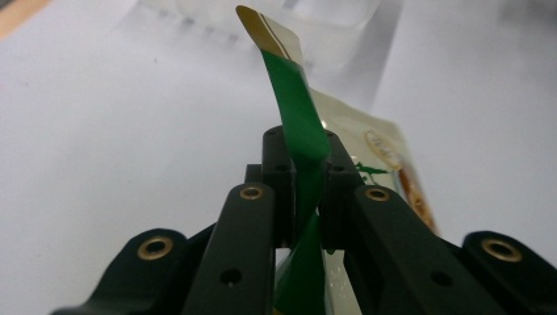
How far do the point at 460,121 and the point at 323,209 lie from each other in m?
0.21

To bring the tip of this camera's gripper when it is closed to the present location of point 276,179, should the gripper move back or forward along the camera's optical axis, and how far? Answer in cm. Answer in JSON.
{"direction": "back", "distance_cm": 2.5}

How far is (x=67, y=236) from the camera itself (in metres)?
0.18

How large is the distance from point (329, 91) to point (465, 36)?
6.59 inches

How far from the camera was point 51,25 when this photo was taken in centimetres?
26.2

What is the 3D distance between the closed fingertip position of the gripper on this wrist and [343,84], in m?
0.16

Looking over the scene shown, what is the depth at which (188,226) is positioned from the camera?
0.605 feet

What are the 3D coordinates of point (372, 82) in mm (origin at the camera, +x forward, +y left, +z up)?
(250, -82, 67)

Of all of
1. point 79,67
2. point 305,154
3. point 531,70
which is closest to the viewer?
point 305,154

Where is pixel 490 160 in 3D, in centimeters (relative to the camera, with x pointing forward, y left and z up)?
(21.9, -16.4, -0.2)

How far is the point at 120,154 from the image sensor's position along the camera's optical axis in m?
0.20

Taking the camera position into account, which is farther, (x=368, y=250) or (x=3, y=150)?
(x=3, y=150)

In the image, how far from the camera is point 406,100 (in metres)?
0.24

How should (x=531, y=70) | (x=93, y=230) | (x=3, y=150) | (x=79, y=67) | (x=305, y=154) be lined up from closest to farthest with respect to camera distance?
(x=305, y=154) → (x=93, y=230) → (x=3, y=150) → (x=79, y=67) → (x=531, y=70)

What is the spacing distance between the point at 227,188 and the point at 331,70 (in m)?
0.14

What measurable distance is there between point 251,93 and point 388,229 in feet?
0.62

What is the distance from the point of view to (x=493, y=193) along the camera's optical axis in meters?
0.21

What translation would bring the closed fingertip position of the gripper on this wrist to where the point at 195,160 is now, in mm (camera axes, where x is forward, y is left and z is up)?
(95, 70, 0)

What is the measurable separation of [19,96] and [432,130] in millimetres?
331

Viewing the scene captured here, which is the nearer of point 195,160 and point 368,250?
point 368,250

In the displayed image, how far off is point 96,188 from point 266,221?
0.17 meters

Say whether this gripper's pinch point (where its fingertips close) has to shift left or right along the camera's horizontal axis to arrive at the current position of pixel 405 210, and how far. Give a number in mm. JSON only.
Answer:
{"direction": "right", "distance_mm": 22}

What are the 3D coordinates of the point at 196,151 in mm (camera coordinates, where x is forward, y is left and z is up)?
(210, 60, 5)

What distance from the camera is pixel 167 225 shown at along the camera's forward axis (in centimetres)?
18.4

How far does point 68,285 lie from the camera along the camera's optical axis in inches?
6.51

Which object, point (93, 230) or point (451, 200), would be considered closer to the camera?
point (93, 230)

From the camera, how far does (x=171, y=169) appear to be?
202 millimetres
